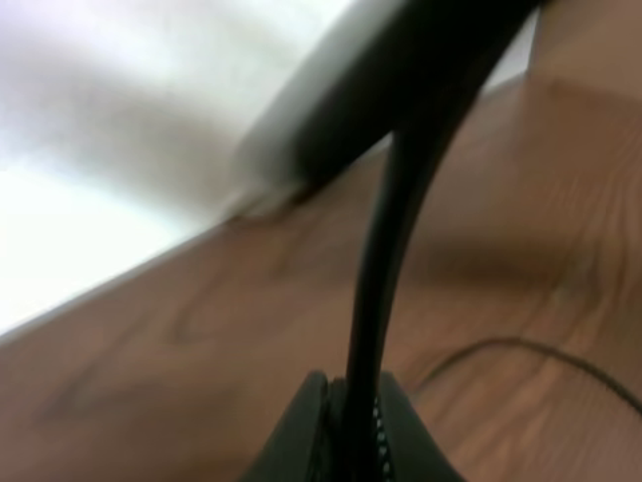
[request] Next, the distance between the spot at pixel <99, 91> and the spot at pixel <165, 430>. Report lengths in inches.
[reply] About 10.0 inches
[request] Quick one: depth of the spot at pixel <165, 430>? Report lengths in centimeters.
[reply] About 30.4 centimeters
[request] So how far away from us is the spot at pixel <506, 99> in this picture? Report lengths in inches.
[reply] About 28.7 inches
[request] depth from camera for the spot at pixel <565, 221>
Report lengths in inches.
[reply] About 18.1 inches
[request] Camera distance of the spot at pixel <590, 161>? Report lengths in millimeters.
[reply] About 560 millimeters
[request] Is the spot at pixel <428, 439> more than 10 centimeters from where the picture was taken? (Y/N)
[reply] N
